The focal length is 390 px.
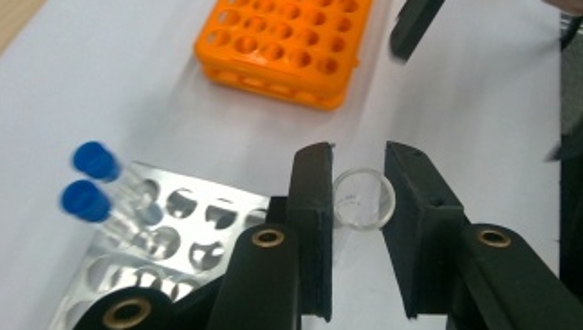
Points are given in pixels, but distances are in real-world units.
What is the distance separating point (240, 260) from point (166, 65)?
12.92 inches

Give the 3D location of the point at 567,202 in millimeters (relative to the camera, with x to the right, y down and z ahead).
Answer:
(299, 41, 401)

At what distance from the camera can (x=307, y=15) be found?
32.1 centimetres

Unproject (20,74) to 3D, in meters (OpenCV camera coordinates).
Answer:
(-0.237, -0.080, 0.359)

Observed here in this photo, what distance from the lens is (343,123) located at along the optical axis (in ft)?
1.095

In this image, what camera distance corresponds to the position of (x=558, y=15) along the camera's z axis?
377 millimetres

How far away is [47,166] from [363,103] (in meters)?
0.262

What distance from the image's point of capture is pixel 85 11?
38.7 centimetres

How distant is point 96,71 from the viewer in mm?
359

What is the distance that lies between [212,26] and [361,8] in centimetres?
12.5

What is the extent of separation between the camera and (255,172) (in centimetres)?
31.7

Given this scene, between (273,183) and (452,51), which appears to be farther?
(452,51)

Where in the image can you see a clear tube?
(363, 199)

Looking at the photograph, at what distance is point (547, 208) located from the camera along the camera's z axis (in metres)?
0.301

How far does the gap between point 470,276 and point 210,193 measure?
0.606ft

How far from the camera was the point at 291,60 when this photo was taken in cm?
30.7

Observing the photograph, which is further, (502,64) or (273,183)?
(502,64)

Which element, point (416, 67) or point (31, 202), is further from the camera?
point (416, 67)
